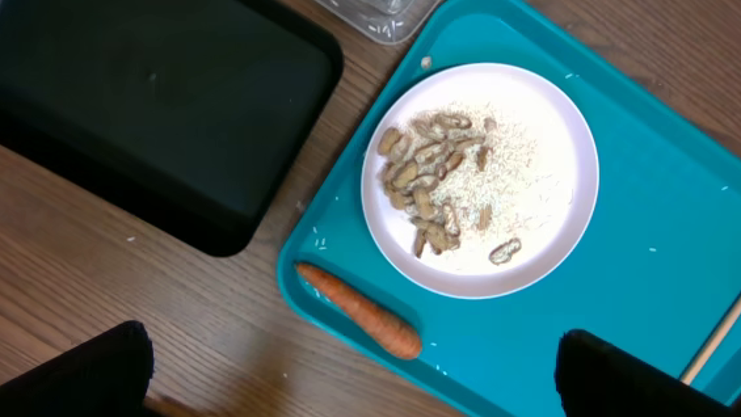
<question>What's the depth of the carrot in this frame in mm? Roughly is fine. Number only.</question>
<answer>350</answer>
<question>How far into the scene is the white plate, counting from the camera in mm? Roughly is fine. Number only.</question>
<answer>332</answer>
<question>Find the true width of the white plate. Measure in mm. Roughly is fine. Number only.</question>
<answer>187</answer>
